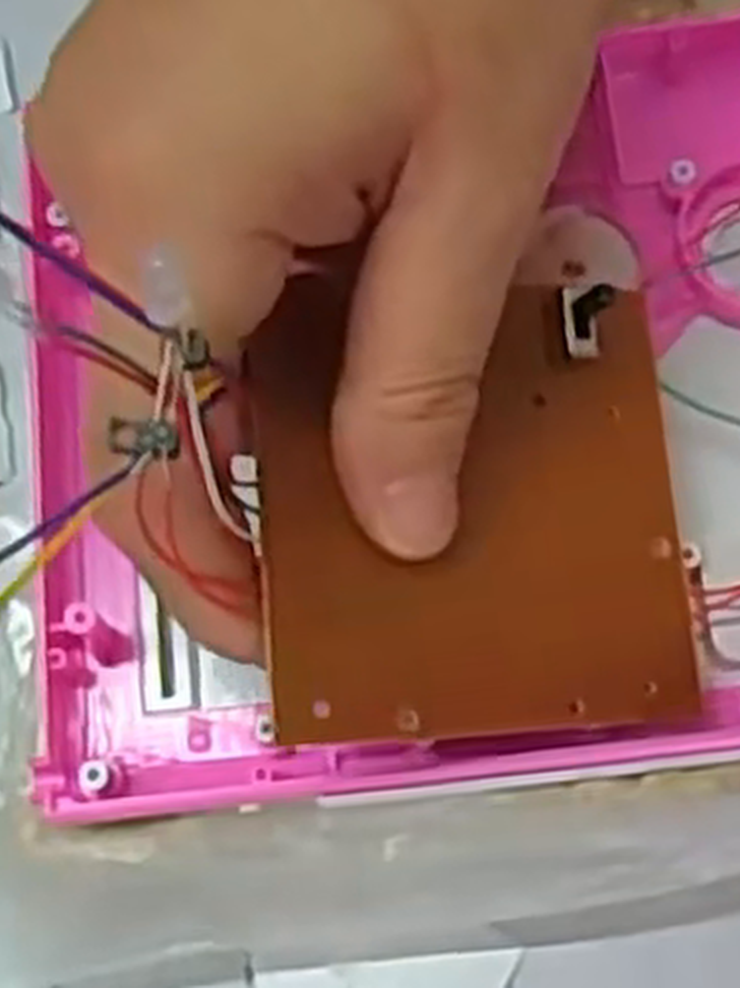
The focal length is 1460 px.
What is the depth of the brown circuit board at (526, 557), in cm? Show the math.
Endpoints: (349, 246), (349, 742)
True size: about 7.9 cm
Apparent size = 742 - 246 = 496 px
Depth = focal length * true size / apparent size = 1460 * 7.9 / 496 = 23.3 cm
